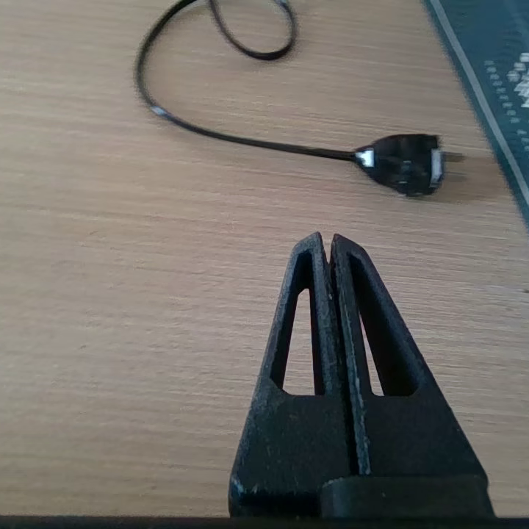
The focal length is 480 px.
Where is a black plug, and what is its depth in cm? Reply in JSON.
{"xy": [401, 160], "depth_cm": 24.0}
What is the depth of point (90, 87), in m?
0.269
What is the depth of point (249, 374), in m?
0.206
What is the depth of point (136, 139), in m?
0.255
